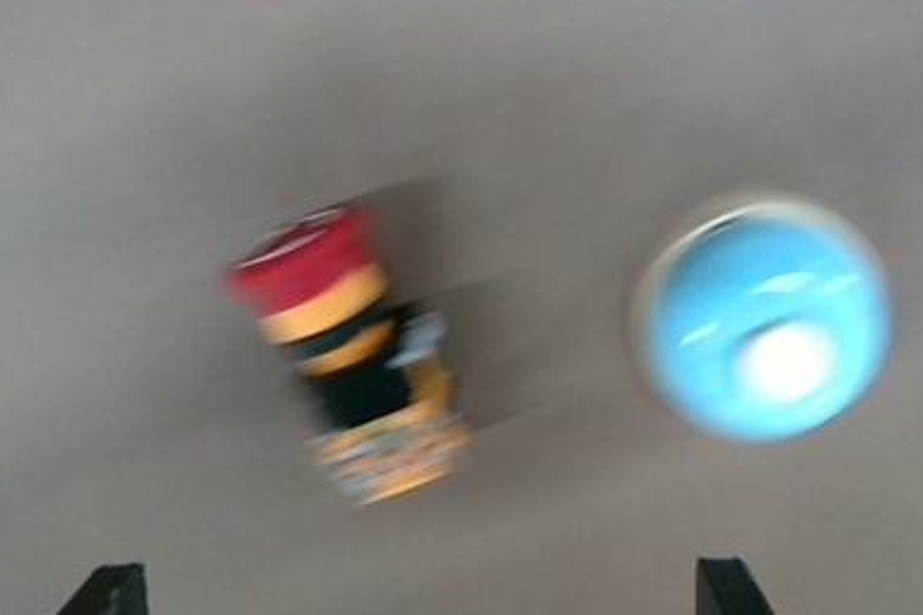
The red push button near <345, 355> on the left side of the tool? yes
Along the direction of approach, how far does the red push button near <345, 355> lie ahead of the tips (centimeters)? 9.0 cm
